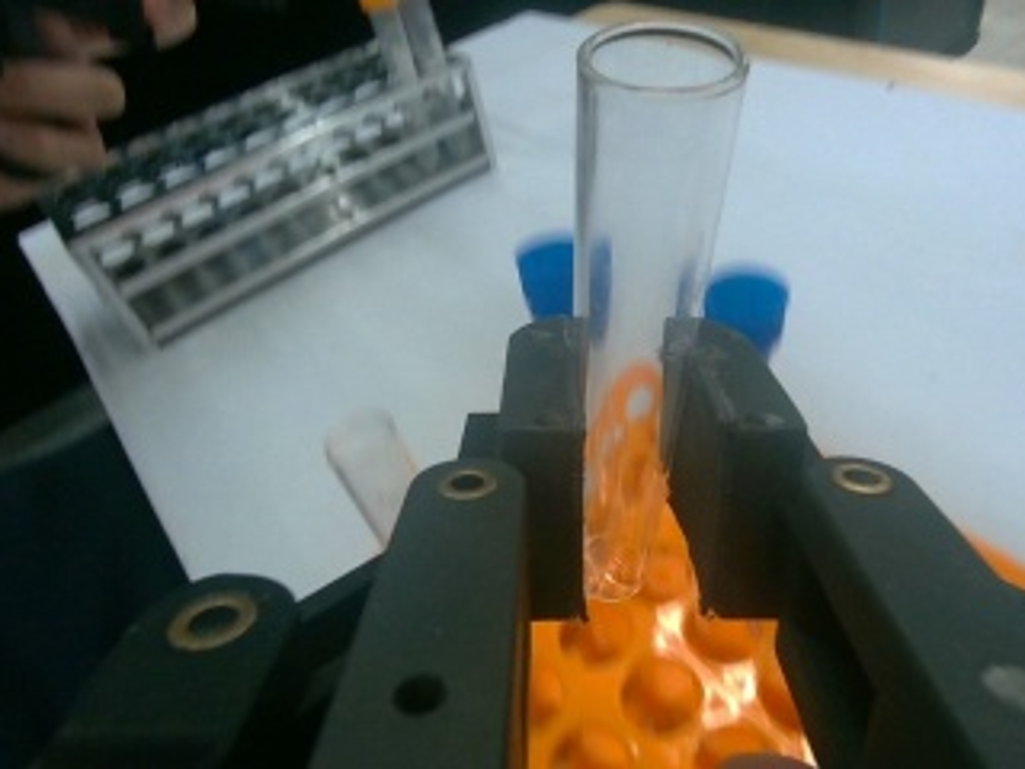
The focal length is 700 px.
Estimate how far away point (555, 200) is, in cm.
42.7
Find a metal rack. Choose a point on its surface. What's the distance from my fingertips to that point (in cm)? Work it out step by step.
Where the fingertips would meet: pixel (627, 424), depth ~ 11.2 cm
Metal rack: pixel (261, 184), depth ~ 39.2 cm
Ahead = object depth - fingertip depth = 39.2 - 11.2 = 28.0 cm
Right of the fingertips ~ -18.5 cm
Down from the fingertips ~ -12.0 cm
Total distance = sqrt(ahead**2 + right**2 + down**2) = sqrt(28.0**2 + (-18.5)**2 + (-12.0)**2) = 35.6 cm
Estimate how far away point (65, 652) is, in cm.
32.3
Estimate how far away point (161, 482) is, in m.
0.31
